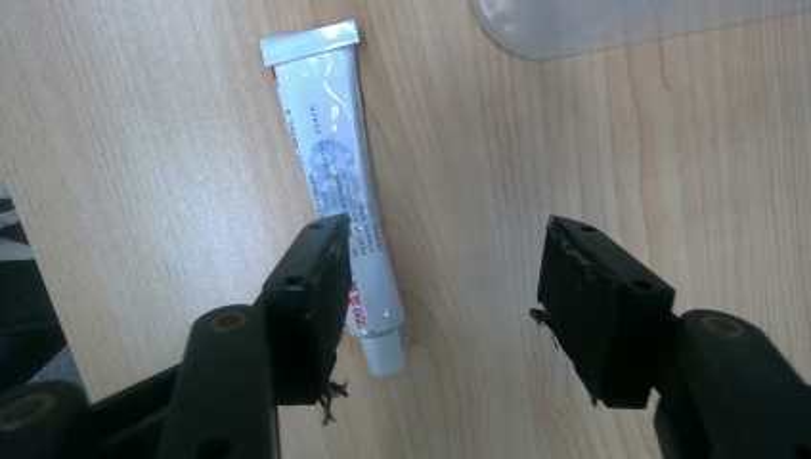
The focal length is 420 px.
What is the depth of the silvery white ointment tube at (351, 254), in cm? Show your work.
True size ≈ 12.6 cm
Endpoints: (307, 31), (376, 376)
Size in the image = sqrt((376 - 307)^2 + (376 - 31)^2) = 352 px
Depth = focal length * true size / size in the image = 420 * 12.6 / 352 = 15.0 cm
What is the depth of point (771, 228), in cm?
19.5
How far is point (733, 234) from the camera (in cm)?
19.2
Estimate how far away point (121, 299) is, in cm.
15.4
